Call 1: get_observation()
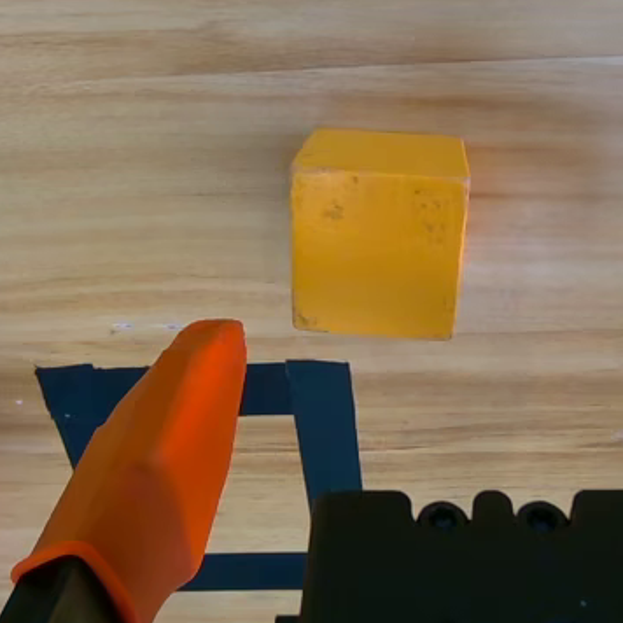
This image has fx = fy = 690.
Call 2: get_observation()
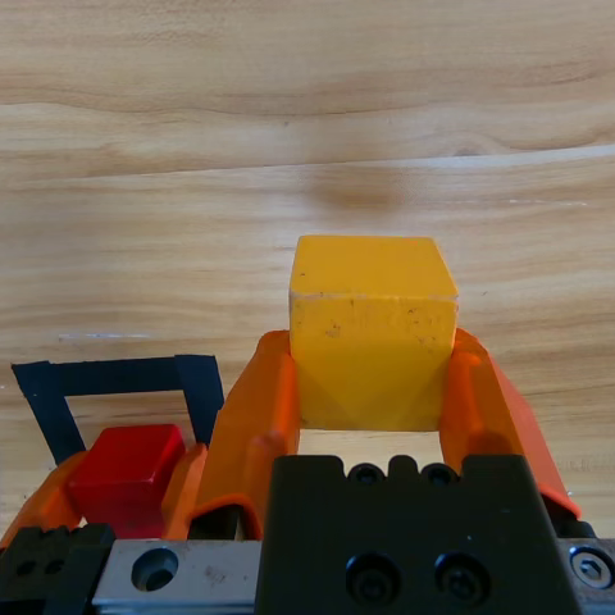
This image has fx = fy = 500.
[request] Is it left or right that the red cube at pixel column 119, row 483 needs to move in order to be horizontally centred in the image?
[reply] right
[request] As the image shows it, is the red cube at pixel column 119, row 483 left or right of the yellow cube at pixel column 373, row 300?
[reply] left
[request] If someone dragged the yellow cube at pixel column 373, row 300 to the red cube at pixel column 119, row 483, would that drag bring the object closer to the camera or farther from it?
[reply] farther
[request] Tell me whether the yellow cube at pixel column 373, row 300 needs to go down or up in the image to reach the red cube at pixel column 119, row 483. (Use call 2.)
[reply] down
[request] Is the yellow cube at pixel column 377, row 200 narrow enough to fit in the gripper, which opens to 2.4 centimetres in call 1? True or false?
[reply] false
